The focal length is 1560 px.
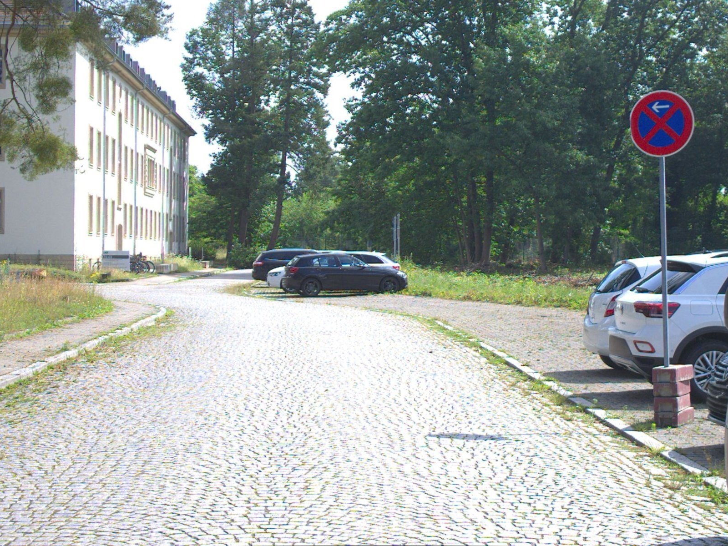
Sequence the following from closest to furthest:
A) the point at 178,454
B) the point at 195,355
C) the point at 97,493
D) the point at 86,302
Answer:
the point at 97,493, the point at 178,454, the point at 195,355, the point at 86,302

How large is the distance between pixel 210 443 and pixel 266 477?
5.95ft

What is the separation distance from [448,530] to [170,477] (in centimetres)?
254

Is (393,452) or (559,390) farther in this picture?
(559,390)

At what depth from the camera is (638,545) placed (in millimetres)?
8469

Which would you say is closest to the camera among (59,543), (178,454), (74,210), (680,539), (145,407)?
(59,543)

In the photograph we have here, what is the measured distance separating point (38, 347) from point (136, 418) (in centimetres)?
879

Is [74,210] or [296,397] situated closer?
[296,397]

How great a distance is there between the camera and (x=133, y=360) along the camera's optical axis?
67.8 feet

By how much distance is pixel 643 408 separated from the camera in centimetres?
1597

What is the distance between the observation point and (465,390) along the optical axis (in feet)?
56.9

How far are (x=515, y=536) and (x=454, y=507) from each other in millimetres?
865

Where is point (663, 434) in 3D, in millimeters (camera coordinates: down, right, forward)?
(1402, 2617, 13630)

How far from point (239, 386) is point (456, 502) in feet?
25.0

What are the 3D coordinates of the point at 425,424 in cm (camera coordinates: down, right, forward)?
(135, 55, 1399)

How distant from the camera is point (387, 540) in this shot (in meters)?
8.29

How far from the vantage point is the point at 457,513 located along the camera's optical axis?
9.12 metres

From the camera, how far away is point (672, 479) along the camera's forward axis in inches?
445

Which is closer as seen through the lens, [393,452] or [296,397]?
[393,452]

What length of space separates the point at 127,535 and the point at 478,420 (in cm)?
631

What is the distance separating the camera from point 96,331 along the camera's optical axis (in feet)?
88.2

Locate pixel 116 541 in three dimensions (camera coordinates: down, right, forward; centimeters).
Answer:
(141, -131, 826)

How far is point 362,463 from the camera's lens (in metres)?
11.1
